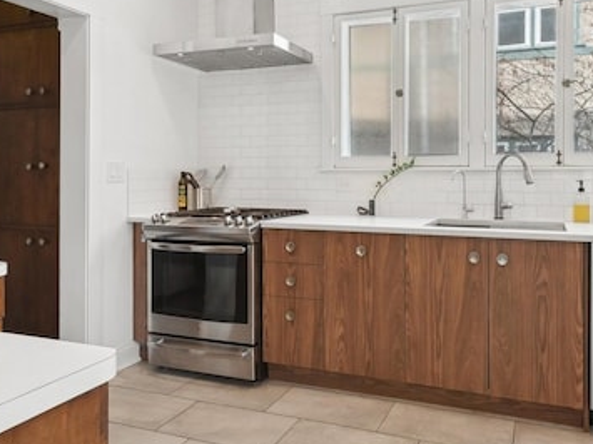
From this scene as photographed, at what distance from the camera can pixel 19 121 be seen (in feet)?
12.1

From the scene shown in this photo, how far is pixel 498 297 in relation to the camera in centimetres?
246

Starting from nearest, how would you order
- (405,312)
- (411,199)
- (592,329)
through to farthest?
(592,329) < (405,312) < (411,199)

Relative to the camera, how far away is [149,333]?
3.43m

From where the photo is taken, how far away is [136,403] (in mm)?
3001

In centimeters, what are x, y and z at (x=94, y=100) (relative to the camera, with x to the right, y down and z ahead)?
(-117, -73, 323)

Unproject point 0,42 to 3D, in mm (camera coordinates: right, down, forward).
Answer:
(-1952, -1222, 3720)

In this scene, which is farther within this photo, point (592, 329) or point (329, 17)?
point (329, 17)

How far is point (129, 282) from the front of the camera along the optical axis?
358 cm

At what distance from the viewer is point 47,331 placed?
3638 millimetres

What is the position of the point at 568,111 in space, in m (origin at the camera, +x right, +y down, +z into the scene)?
(1.62, -0.66, 2.84)

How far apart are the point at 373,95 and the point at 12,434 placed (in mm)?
3033

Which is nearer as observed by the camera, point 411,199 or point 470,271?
point 470,271

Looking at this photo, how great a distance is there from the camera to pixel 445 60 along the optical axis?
3.19m

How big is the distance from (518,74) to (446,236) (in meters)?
1.23

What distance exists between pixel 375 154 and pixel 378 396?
1518 millimetres

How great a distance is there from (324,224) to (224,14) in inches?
68.0

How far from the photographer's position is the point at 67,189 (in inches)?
130

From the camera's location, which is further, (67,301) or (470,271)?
(67,301)

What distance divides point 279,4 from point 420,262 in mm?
2204

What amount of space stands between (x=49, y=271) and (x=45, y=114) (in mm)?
1002

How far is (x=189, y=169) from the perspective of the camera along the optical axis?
13.2 ft

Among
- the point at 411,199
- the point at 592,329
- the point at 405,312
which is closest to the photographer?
the point at 592,329
